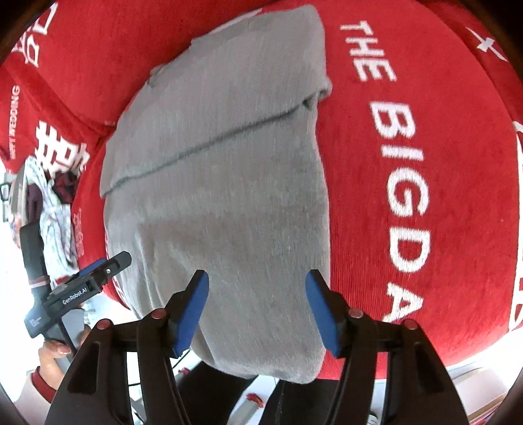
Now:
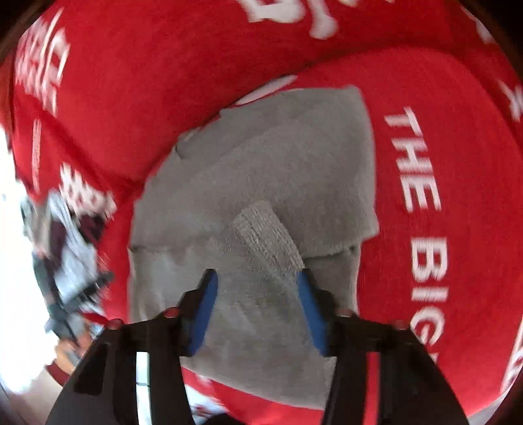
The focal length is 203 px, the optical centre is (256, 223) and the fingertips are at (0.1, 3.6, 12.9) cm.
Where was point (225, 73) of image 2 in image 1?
[197, 6]
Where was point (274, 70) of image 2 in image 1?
[243, 3]
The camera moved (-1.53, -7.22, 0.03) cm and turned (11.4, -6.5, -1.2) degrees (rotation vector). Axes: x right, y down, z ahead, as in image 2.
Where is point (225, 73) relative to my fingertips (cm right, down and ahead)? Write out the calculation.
Same point in image 1: (197, 6)
Lens distortion: too large to triangulate
Depth by eye ≈ 20.6 cm
Right of the camera ≈ -4.0 cm
Down from the camera ≈ -19.3 cm
From the fingertips = (right, down, depth) - fingertips = (-4.0, -19.3, 20.6) - (0.1, 3.6, 12.9) = (-4.1, -22.9, 7.7) cm
If I closed now, would that point be between the fingertips? no
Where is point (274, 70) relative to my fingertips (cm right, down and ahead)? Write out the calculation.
Same point in image 1: (243, 3)
Lens distortion: too large to triangulate
Depth by eye ≈ 21.3 cm
Right of the camera ≈ 2.3 cm
Down from the camera ≈ -20.4 cm
From the fingertips = (right, down, depth) - fingertips = (2.3, -20.4, 21.3) - (0.1, 3.6, 12.9) = (2.2, -24.0, 8.4) cm
If I closed now, would that point be between the fingertips? no
